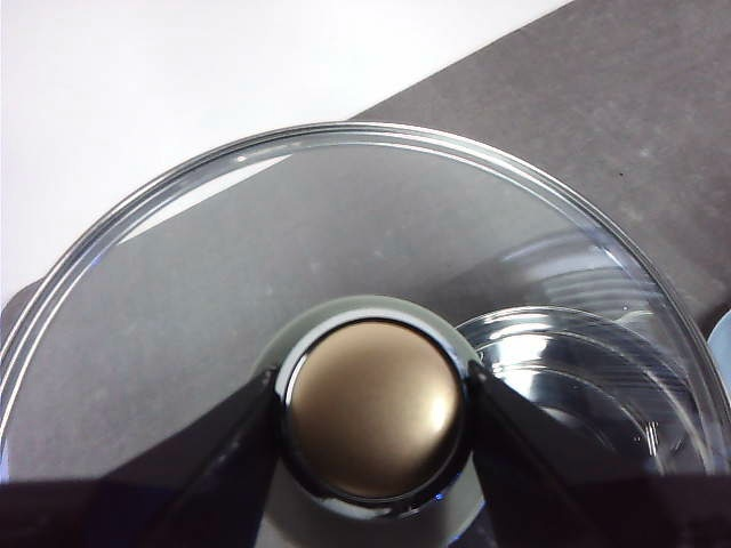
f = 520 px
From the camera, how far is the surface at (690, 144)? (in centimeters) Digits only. 60
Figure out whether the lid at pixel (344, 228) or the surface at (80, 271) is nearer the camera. surface at (80, 271)
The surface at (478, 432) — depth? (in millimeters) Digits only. 114
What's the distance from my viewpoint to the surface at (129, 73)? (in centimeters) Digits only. 58
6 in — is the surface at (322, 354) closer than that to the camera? Yes
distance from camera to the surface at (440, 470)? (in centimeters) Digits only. 11
